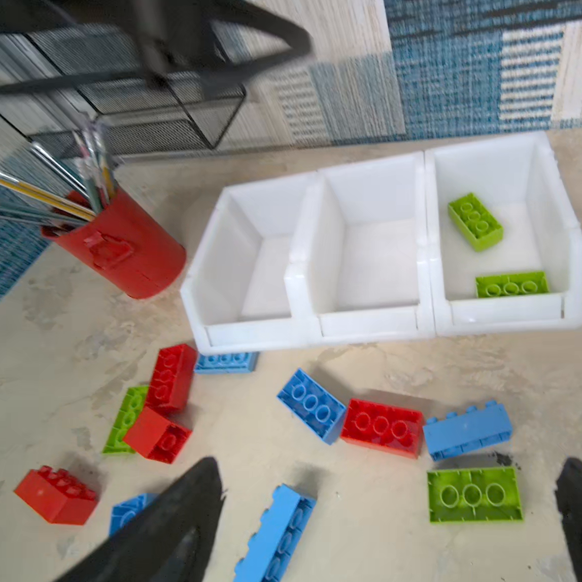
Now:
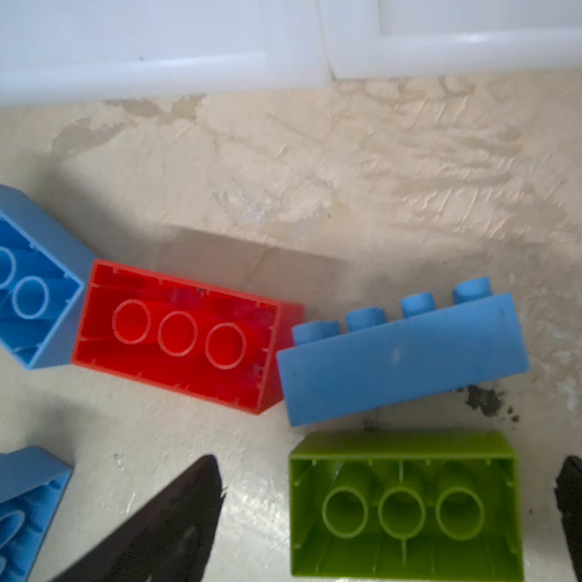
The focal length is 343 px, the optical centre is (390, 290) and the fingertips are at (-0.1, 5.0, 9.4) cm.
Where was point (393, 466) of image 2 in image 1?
[467, 475]
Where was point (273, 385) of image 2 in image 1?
[421, 441]
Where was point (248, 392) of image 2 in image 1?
[410, 447]
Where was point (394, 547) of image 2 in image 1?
[470, 511]
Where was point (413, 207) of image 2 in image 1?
[466, 379]
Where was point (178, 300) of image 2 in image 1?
[380, 412]
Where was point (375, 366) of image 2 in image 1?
[458, 429]
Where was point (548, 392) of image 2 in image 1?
[531, 455]
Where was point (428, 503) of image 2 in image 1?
[482, 490]
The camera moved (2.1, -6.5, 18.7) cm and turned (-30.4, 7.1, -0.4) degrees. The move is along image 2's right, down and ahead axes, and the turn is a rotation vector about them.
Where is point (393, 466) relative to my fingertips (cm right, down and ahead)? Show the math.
Match in image 1: (467, 475)
Lens distortion: small
Without the rotation = (467, 475) rotated by (30.4, -7.1, 0.4) degrees = (416, 276)
Parallax in y = 276 - 466 = -190 px
Pixels from centre = 276 - 290 = -14 px
Depth = (focal length · move down - pixels from centre · move ahead) / parallax = (343 · (-6.5) - (-14) · 18.7) / (-190) = (-2229.5 - (-261.8)) / (-190) = -1967.7 / (-190) = 10.4 cm
Right of the camera ≈ 0.1 cm
Down from the camera ≈ 5.0 cm
Offset = (right, down, depth) - fingertips = (0.1, 5.0, 10.4) - (-0.1, 5.0, 9.4) = (0.2, 0.0, 1.0) cm
Between the fingers? maybe
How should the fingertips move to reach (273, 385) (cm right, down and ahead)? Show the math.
Match in image 1: (421, 441)
Lens distortion: small, but non-square pixels can throw off triangulation
Depth ≈ 10.4 cm
Right of the camera ≈ -3.5 cm
Down from the camera ≈ 2.7 cm
Offset = (right, down, depth) - fingertips = (-3.5, 2.7, 10.4) - (-0.1, 5.0, 9.4) = (-3.4, -2.3, 1.0) cm
Between the fingers? no
